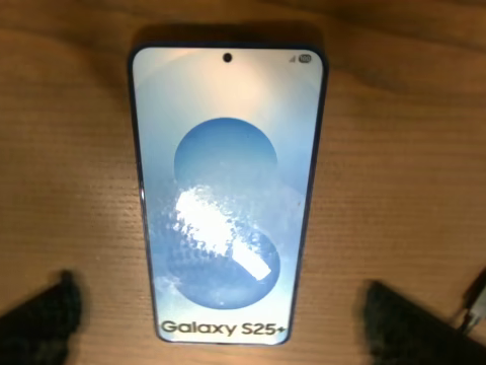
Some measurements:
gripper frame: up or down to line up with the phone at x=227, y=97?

up

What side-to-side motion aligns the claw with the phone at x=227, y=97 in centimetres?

0.3 to the right

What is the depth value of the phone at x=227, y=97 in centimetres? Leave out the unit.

13.0

